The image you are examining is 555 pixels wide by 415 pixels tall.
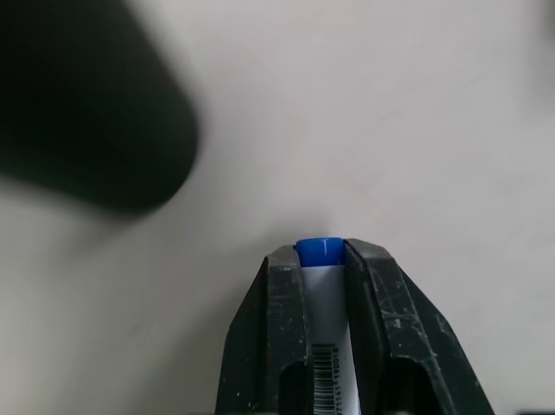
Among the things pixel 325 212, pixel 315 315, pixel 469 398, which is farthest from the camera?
pixel 325 212

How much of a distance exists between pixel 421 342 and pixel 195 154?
0.325 ft

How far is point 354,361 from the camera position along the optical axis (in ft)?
0.260

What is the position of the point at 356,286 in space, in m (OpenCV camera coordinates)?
(0.016, 0.016, 0.079)

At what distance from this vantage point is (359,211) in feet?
0.398

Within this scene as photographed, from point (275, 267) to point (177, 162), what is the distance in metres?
0.069

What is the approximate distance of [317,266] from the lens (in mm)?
92

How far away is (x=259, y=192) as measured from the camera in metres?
0.129

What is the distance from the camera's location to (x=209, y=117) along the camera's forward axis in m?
0.139

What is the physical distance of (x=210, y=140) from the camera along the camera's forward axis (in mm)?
137

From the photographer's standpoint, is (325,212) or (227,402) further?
(325,212)

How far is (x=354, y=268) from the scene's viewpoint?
0.084 meters

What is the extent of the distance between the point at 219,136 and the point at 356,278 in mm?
78

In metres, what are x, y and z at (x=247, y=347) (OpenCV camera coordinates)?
(-0.005, 0.024, 0.065)

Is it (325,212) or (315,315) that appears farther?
(325,212)

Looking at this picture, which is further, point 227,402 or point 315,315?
point 315,315

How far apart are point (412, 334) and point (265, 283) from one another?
30 millimetres

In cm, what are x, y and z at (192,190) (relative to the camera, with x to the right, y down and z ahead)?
(-2.9, -0.6, 13.3)

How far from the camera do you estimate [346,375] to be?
3.38 inches

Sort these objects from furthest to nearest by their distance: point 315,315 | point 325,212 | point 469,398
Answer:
point 325,212
point 315,315
point 469,398

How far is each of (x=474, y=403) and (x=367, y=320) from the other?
2.0cm

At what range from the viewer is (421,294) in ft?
0.235
